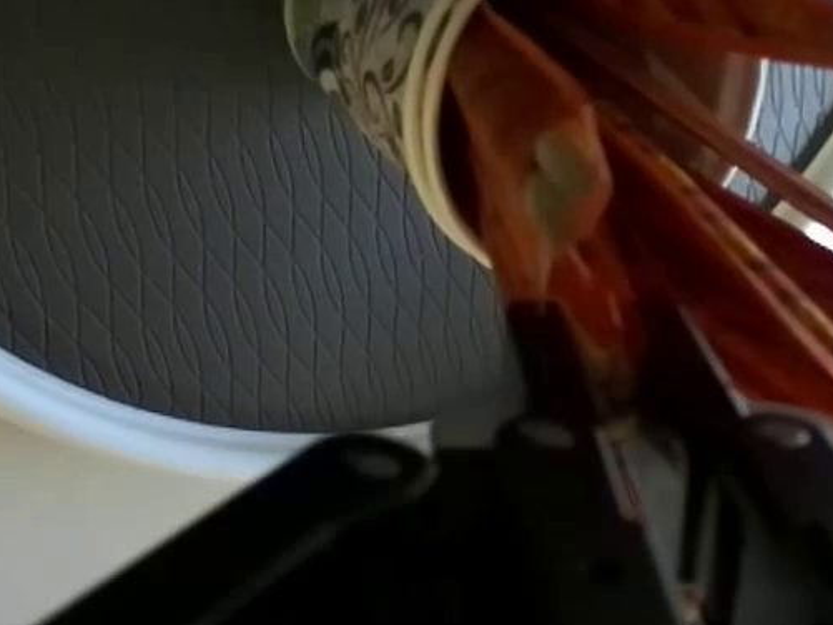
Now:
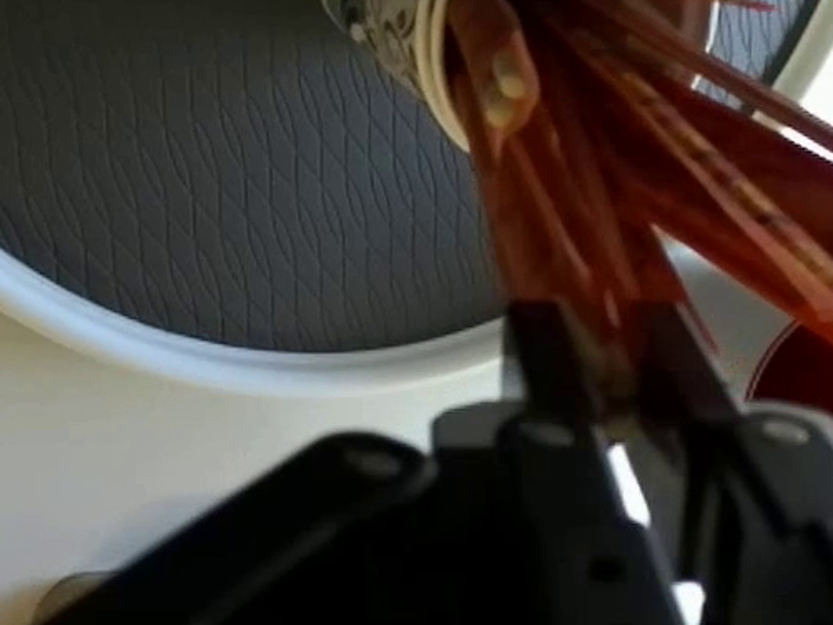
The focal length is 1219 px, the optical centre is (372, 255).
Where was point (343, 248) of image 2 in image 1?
[343, 317]
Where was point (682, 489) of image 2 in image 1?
on the gripper
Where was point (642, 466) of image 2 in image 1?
moved
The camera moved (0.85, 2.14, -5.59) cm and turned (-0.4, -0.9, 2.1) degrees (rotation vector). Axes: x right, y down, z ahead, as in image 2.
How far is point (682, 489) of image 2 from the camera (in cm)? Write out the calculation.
Same point in image 1: it moves with the camera, so can't triangulate
Estimated depth ≈ 13.9 cm
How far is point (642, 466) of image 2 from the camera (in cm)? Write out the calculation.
Same point in image 1: it moved, so can't triangulate
Estimated depth ≈ 15.9 cm
